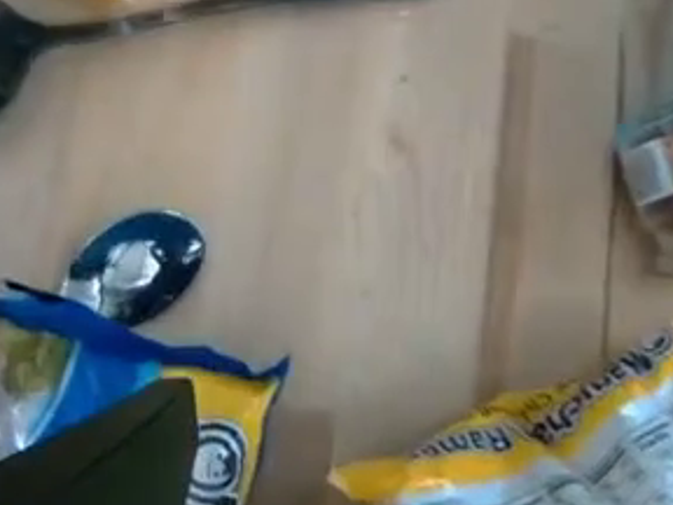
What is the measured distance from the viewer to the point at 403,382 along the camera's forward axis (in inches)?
9.17

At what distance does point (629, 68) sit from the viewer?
270 mm

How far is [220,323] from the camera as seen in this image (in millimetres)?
225

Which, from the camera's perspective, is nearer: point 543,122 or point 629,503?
point 629,503

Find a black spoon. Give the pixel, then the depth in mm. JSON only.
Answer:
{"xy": [10, 45], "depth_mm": 218}

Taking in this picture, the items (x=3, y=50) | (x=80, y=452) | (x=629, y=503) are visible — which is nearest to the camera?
(x=80, y=452)

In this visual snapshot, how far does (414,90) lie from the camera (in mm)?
252

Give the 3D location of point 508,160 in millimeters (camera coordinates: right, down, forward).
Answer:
(58, -31, 254)

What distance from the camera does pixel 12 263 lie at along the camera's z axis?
217 mm

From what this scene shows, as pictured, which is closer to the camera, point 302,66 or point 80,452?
point 80,452

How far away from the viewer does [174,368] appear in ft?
0.651

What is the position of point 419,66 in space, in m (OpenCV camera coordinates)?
(0.028, -0.061, 0.254)

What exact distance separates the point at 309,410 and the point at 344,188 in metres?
0.069

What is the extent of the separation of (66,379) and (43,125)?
7.9 centimetres

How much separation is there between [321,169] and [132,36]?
0.068 m

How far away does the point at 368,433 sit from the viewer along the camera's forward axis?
228 millimetres

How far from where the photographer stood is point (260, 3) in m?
0.244

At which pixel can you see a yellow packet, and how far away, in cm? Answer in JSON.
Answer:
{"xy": [569, 492], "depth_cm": 19.2}

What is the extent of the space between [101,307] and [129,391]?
0.097 ft
